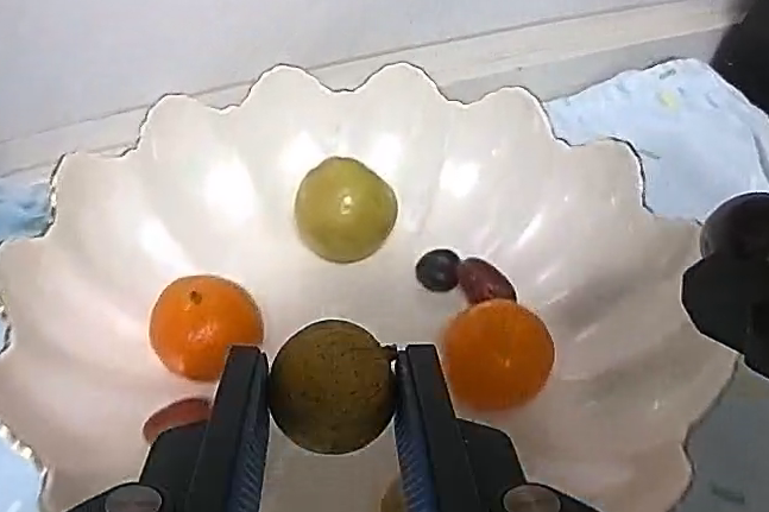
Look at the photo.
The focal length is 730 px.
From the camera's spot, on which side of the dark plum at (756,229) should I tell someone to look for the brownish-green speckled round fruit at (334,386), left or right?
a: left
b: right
a

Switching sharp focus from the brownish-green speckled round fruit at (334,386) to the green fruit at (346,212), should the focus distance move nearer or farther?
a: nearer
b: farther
b

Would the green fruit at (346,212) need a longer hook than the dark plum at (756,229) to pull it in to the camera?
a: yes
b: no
a

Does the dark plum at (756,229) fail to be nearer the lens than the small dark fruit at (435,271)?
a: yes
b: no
b

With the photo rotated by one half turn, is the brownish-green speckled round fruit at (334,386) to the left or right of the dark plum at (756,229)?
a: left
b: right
b

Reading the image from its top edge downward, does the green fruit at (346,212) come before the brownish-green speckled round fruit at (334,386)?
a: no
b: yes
b

